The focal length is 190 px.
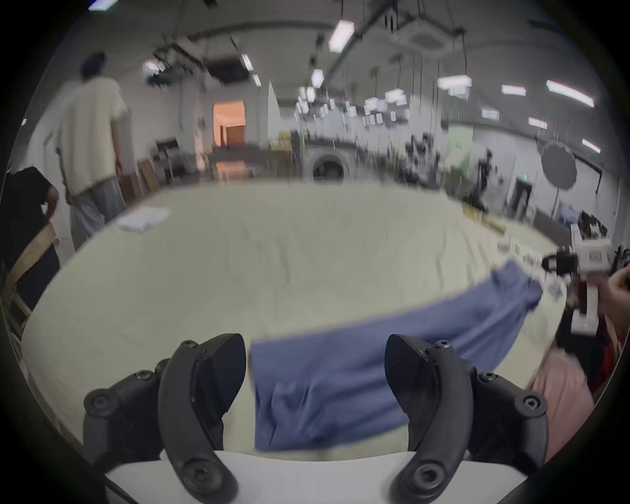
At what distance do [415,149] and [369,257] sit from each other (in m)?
5.775

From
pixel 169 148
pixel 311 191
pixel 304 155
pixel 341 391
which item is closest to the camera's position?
pixel 341 391

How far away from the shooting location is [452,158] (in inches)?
158.37

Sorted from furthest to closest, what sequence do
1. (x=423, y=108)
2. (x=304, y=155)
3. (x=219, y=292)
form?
(x=423, y=108) → (x=304, y=155) → (x=219, y=292)

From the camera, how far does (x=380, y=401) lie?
16.1cm

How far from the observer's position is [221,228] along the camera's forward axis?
0.472 metres

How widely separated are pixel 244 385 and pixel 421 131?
25.866 ft

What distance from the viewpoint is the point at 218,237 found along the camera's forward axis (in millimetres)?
431

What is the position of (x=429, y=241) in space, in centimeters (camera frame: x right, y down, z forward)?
(35.1, -3.5, 50.4)

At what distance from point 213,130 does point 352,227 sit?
23.344ft

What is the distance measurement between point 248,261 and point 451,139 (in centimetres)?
654.3

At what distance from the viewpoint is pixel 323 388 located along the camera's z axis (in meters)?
0.176

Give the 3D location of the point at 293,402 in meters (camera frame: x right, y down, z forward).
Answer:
(-0.024, 0.164, 0.159)

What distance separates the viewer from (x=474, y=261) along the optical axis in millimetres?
422

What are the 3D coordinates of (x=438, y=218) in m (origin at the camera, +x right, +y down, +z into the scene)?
(0.536, -0.149, 0.690)

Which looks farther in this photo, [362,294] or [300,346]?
[362,294]

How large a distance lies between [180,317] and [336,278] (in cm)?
27.9

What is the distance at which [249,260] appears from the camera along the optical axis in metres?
0.369

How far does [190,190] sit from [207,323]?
0.959 meters

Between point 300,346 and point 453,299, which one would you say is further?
point 453,299

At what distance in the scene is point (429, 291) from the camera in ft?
1.064

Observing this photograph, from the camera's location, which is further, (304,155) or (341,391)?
(304,155)

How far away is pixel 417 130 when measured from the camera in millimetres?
5235
